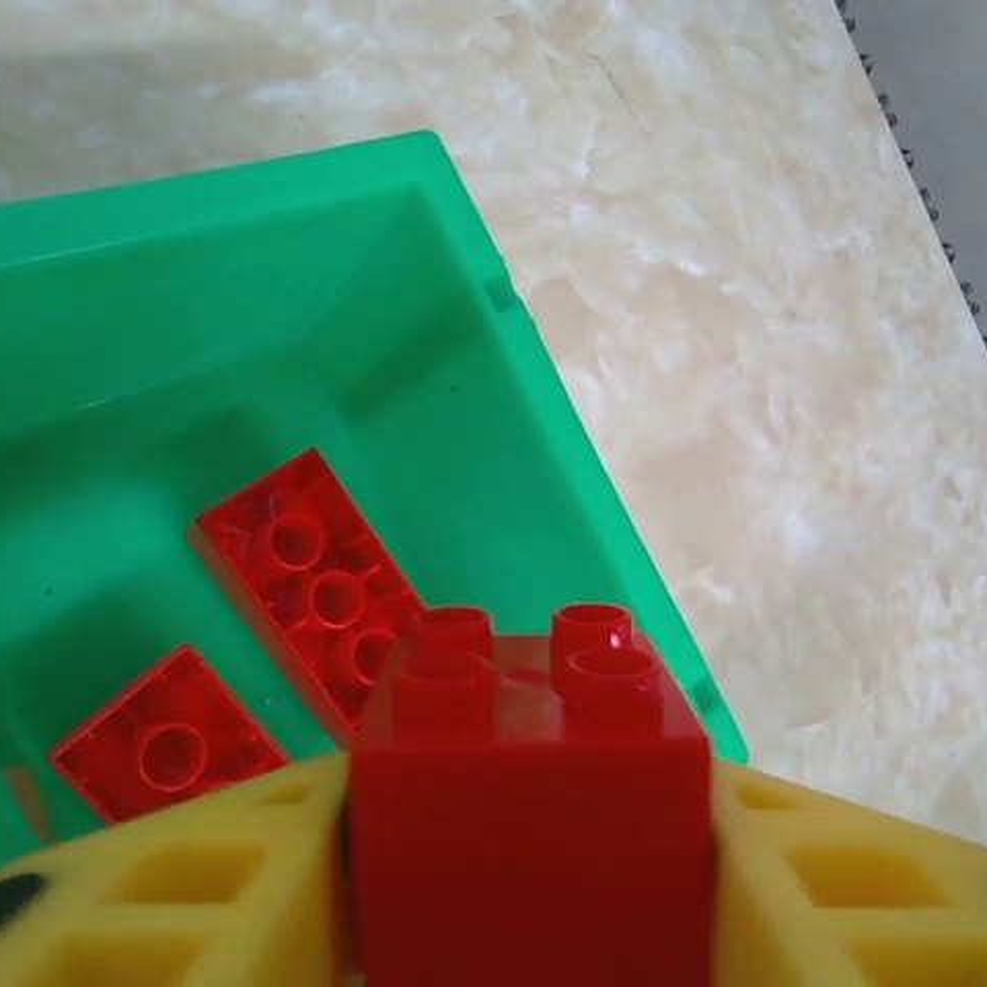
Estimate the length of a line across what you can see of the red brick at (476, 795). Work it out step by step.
True size ≈ 3.2 cm
Edge pixels: (350, 795), (710, 795)
Size in pixels = 710 - 350 = 360 px
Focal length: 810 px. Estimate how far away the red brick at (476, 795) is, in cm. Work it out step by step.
Distance from the camera = focal length * true size / size in pixels = 810 * 3.2 / 360 = 7.2 cm
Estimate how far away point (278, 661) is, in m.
0.19
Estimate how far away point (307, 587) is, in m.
0.18
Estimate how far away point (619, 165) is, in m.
0.29
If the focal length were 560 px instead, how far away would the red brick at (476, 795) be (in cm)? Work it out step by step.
Distance from the camera = focal length * true size / size in pixels = 560 * 3.2 / 360 = 5.0 cm
